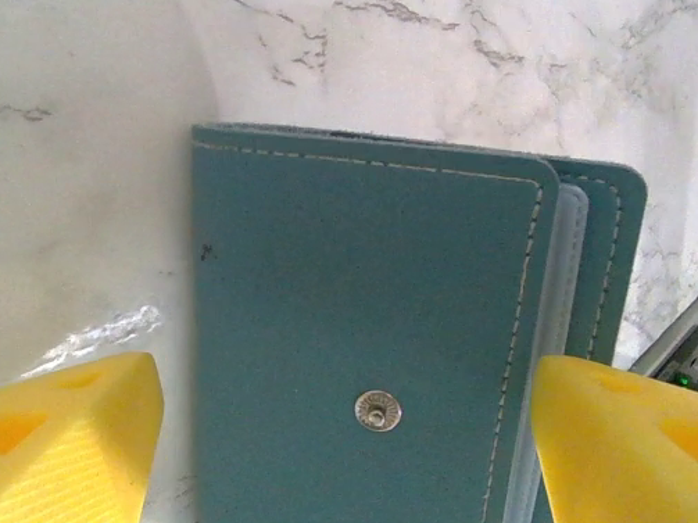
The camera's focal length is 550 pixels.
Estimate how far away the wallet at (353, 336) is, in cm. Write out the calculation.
Actual size ~ 8.0 cm
Opposite edges: (196, 336), (615, 336)
Size in the image = 615 - 196 = 419 px
Distance from the camera = focal length * actual size / size in the image = 550 * 8.0 / 419 = 10.5 cm
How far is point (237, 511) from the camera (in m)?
0.12
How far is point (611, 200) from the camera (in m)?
0.09
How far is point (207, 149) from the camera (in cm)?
10.2
